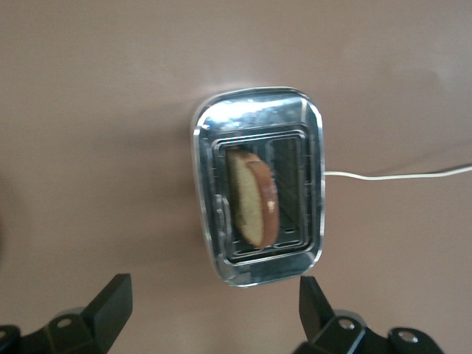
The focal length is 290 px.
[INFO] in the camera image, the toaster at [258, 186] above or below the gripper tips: above
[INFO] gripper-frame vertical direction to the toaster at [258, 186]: up
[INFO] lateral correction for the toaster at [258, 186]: right
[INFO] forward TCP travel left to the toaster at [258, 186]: 13.1 cm
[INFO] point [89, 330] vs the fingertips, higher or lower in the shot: lower
